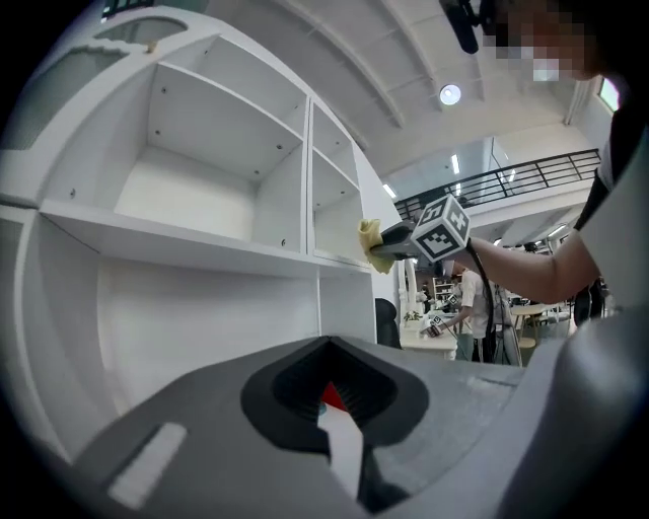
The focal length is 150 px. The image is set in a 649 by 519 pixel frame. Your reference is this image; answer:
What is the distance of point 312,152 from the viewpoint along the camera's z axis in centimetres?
37.1

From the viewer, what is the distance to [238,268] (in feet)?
1.060

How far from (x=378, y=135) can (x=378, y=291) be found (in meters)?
4.355

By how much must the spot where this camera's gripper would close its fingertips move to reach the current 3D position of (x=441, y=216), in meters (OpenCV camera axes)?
(0.159, -0.117, 0.074)

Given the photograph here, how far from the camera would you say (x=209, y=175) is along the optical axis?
0.353 metres

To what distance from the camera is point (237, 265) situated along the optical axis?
0.287m

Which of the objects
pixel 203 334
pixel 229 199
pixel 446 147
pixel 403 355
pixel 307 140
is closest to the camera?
pixel 403 355

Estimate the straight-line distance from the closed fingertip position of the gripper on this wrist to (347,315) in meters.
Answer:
0.452

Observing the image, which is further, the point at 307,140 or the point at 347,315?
the point at 347,315

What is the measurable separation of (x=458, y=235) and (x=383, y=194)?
1672mm

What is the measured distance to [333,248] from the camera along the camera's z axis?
0.600 metres

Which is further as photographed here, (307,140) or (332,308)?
(332,308)

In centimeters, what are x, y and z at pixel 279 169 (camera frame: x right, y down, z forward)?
(-13.1, -26.0, 39.0)

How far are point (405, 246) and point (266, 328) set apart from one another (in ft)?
1.474

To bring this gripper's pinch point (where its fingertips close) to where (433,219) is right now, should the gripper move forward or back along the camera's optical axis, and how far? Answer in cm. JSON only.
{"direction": "forward", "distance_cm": 9.1}

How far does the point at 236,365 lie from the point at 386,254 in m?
0.316

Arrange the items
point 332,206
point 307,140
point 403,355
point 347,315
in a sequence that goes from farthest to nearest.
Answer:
point 332,206
point 347,315
point 307,140
point 403,355

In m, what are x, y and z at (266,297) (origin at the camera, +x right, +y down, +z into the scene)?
(-0.190, 0.119, 0.465)

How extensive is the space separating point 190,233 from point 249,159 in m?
0.350

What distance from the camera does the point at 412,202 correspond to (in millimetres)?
3960

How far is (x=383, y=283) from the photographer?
3.519ft

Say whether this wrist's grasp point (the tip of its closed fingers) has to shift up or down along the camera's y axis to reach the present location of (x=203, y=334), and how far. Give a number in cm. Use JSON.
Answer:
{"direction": "down", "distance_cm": 13.3}

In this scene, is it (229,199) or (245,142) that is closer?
(245,142)

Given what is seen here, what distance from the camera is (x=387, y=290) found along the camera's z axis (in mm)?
1118

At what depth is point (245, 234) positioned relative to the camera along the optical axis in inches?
17.06

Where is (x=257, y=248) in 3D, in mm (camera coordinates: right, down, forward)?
(-100, -17, 212)

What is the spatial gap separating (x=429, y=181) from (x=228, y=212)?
5.151 meters
